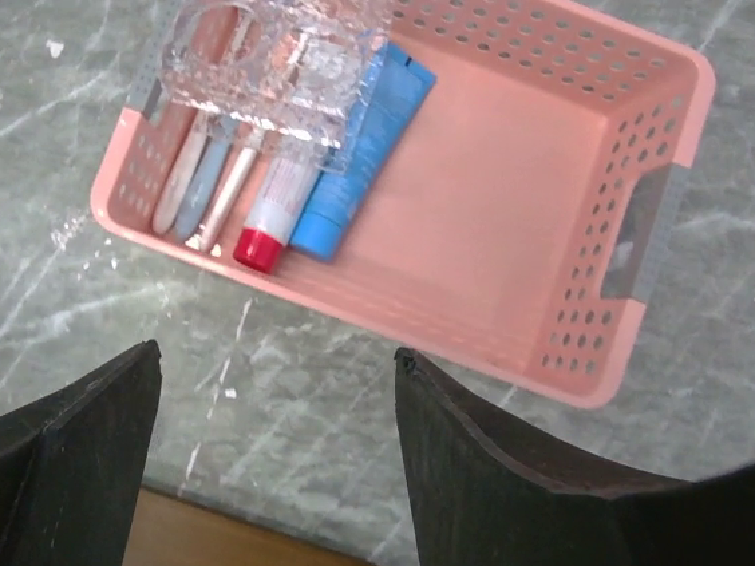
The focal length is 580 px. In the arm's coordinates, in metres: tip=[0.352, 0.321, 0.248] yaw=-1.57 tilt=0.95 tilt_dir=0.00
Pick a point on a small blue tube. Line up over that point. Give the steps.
Small blue tube: at (400, 78)
Going straight down, the gripper lands at: (285, 342)
Offset right in the image: about 0.075 m
Offset up in the image: about 0.173 m
Image right, in the arm's axes = (cos(yaw), sin(yaw)) = (cos(-1.57), sin(-1.57)) = (0.001, -1.000)
Image up, in the arm's axes = (-sin(yaw), cos(yaw)) = (1.000, 0.001)
Move = offset right * image right + offset up * image up = 0.075 * (0.001, -1.000) + 0.173 * (1.000, 0.001) = (0.173, -0.075) m
Goal = tip + move = (0.352, 0.321) + (0.173, -0.075) = (0.525, 0.246) m
Length of the move = sqrt(0.173^2 + (-0.075)^2) = 0.189 m
Already lined up (within 0.02 m)? 0.189 >= 0.02, so no
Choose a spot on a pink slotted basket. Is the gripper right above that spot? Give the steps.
Pink slotted basket: at (495, 266)
Going straight down, the gripper lands at: (285, 342)
Offset right in the image: about 0.141 m
Offset up in the image: about 0.051 m
Image right, in the arm's axes = (cos(yaw), sin(yaw)) = (cos(-1.57), sin(-1.57)) = (0.001, -1.000)
Image up, in the arm's axes = (-sin(yaw), cos(yaw)) = (1.000, 0.001)
Move = offset right * image right + offset up * image up = 0.141 * (0.001, -1.000) + 0.051 * (1.000, 0.001) = (0.051, -0.141) m
Goal = tip + move = (0.352, 0.321) + (0.051, -0.141) = (0.403, 0.180) m
Length of the move = sqrt(0.051^2 + (-0.141)^2) = 0.150 m
Lined up (within 0.02 m)? 0.150 >= 0.02, so no
